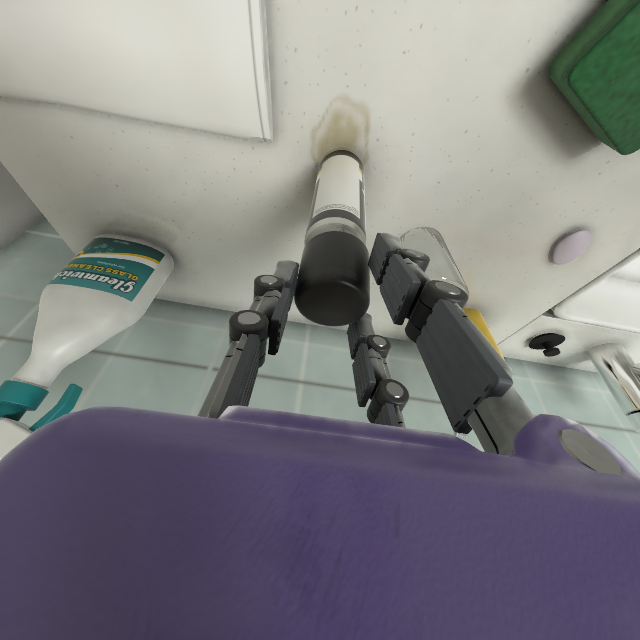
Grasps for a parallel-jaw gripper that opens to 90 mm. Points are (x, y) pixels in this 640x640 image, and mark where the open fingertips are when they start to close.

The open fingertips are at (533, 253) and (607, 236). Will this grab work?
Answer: Yes

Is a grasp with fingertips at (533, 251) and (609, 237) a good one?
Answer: Yes

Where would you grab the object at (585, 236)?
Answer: [[541, 252], [598, 239]]

